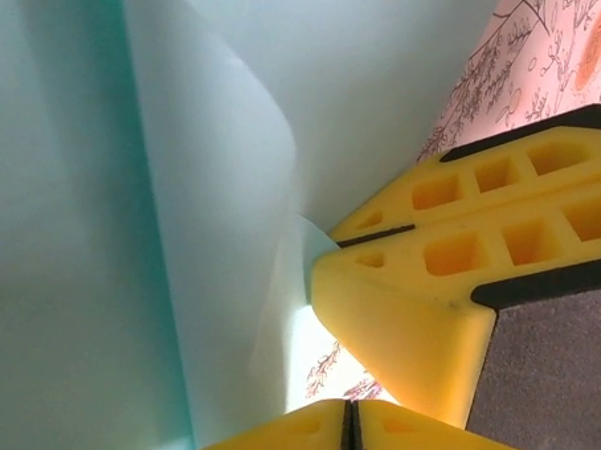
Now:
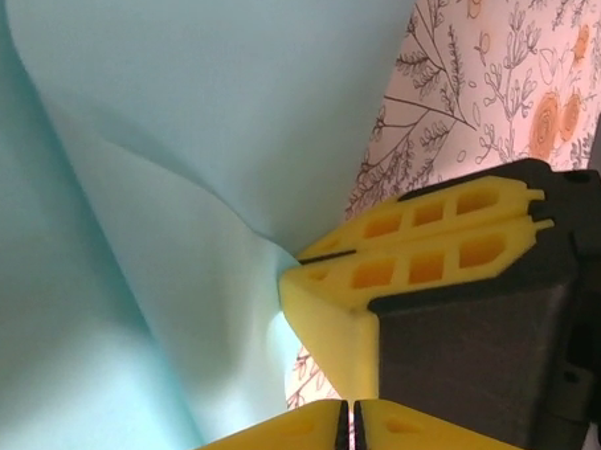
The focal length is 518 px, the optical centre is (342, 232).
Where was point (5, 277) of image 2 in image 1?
[88, 145]
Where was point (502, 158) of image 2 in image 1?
[558, 74]
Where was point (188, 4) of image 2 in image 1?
out of view
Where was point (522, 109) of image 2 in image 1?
[585, 20]
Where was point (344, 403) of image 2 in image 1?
on the gripper
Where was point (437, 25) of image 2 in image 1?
out of view
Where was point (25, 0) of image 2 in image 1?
out of view
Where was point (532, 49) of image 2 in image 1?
out of view
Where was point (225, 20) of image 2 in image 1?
out of view
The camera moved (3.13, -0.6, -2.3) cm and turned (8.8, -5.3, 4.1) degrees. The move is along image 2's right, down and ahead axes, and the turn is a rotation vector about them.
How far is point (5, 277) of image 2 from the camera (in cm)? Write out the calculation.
In image 1: (88, 145)
Lens distortion: small
Without the rotation = (88, 145) rotated by (-8.8, 5.3, -4.1) degrees = (145, 243)
Disparity in x = 145 − 5 = 140 px
Pixels from centre = 145 − 342 = -197 px
Depth = (focal length × move right − pixels from centre × move ahead) ÷ disparity = (518 × 3.13 − (-197) × (-2.3)) ÷ 140 = (1621.34 − 453.1) ÷ 140 = 1168.24 ÷ 140 = 8.3 cm
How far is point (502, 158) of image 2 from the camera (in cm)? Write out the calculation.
In image 1: (558, 74)
Lens distortion: small
Without the rotation = (558, 74) rotated by (-8.8, 5.3, -4.1) degrees = (598, 136)
Disparity in x = 598 − 502 = 96 px
Pixels from centre = 598 − 342 = 256 px
Depth = (focal length × move right − pixels from centre × move ahead) ÷ disparity = (518 × 3.13 − 256 × (-2.3)) ÷ 96 = (1621.34 − (-588.8)) ÷ 96 = 2210.14 ÷ 96 = 23.0 cm
